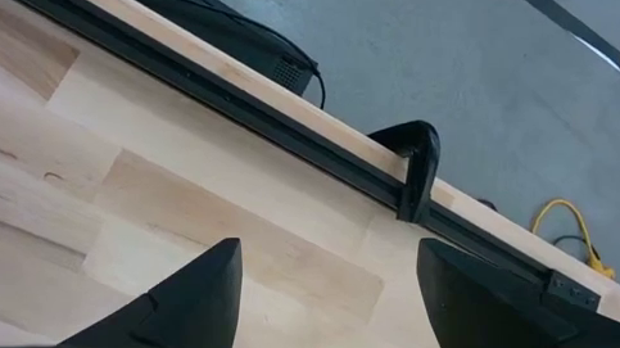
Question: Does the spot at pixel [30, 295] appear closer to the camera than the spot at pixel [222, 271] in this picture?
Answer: no

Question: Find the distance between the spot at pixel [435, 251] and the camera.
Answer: 3.8 inches

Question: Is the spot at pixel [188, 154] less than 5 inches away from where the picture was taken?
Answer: no

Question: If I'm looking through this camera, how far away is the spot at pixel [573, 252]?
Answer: 59.9 inches

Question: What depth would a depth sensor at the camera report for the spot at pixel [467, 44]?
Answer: 57.1 inches

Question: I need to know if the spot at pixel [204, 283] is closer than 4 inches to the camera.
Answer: yes

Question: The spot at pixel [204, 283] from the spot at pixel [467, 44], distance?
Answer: 61.1 inches

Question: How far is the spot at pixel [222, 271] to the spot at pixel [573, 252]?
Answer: 69.1 inches

